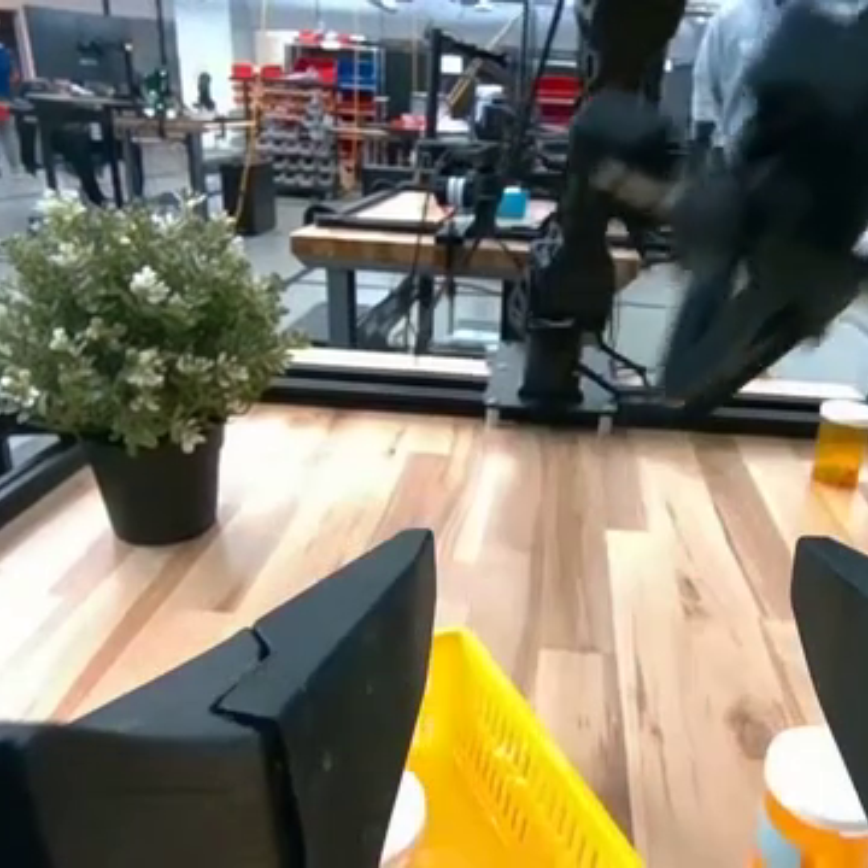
**Question:** The white cap at pixel (808,784) right of hand?
[A] No [B] Yes
**Answer:** [B] Yes

**Question:** For the yellow basket at pixel (514,808), the stationary target, which direction must the white cap at pixel (808,784) be moved horizontally in the image?
[A] right [B] left
**Answer:** [B] left

**Question:** To increase the distance from the yellow basket at pixel (514,808), which vertical direction in the image should the gripper take?
[A] down [B] up
**Answer:** [B] up

**Question:** Looking at the photo, should the gripper move up or down to decrease its distance from the white cap at pixel (808,784)?
[A] up [B] down
**Answer:** [B] down

**Question:** Does the gripper overshoot the white cap at pixel (808,784) with its fingertips when it advances 30cm in its pointing direction?
[A] Yes [B] No
**Answer:** [A] Yes

